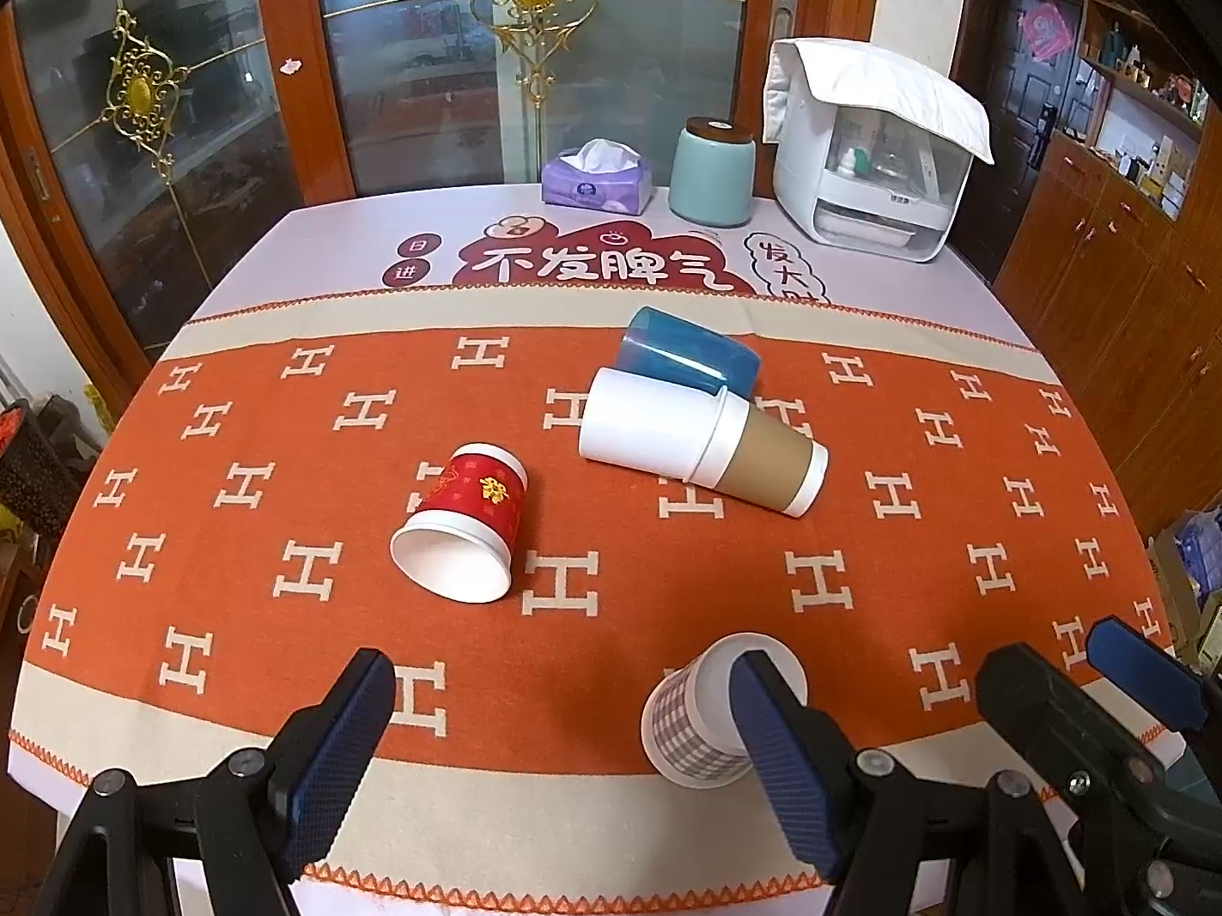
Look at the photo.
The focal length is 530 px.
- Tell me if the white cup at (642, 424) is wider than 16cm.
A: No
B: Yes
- A
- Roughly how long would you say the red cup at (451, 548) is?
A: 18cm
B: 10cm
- B
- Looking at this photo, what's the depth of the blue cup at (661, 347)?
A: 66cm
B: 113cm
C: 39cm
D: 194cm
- C
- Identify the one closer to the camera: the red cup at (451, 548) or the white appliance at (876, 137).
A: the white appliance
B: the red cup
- B
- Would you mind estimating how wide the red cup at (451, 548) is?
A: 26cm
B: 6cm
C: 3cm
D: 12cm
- B
